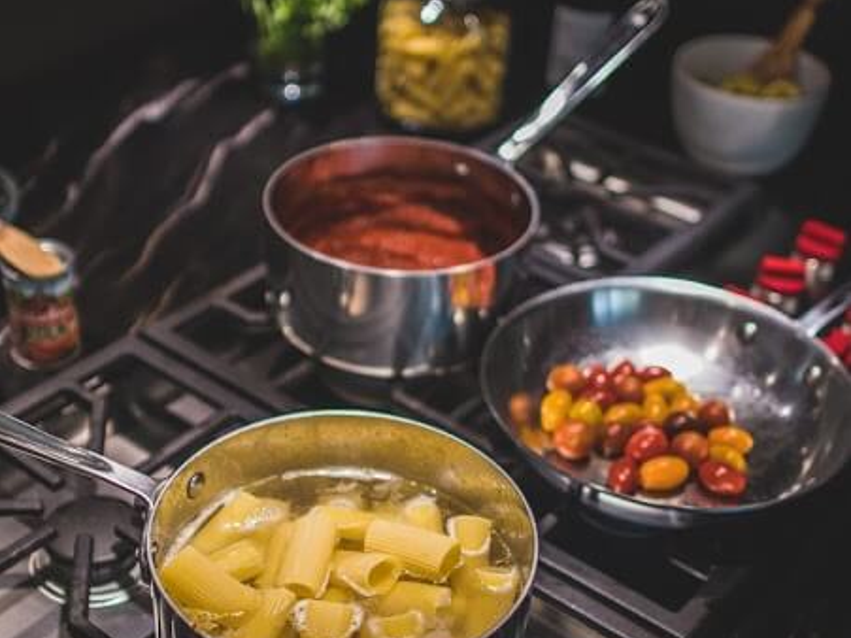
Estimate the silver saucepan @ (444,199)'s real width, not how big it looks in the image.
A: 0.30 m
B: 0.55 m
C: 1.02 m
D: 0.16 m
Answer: D
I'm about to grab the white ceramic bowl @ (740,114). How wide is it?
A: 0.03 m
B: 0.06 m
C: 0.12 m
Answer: C
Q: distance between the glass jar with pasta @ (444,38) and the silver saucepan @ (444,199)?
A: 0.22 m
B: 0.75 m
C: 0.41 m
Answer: A
